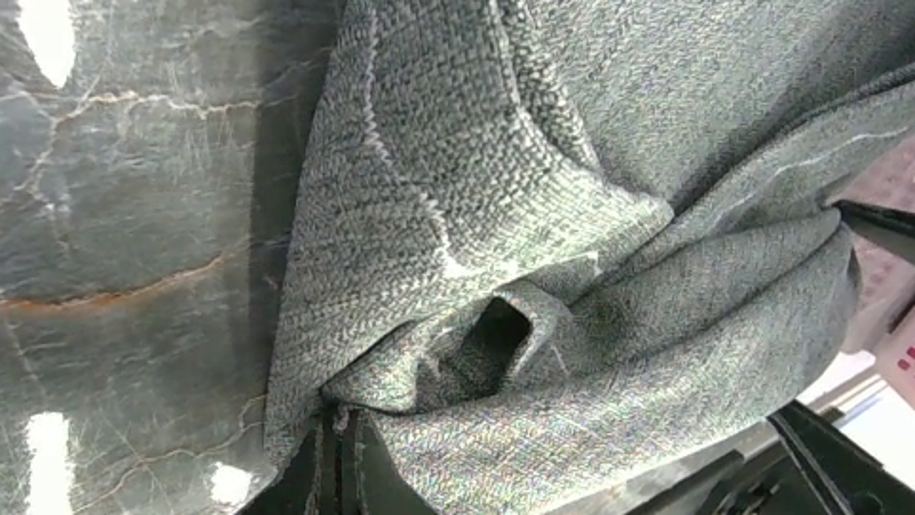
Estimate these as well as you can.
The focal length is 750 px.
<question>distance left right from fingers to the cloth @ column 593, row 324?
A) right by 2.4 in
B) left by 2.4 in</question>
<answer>A) right by 2.4 in</answer>
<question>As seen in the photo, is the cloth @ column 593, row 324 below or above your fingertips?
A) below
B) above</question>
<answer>B) above</answer>
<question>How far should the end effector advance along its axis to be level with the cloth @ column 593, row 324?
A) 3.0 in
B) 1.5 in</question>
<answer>B) 1.5 in</answer>
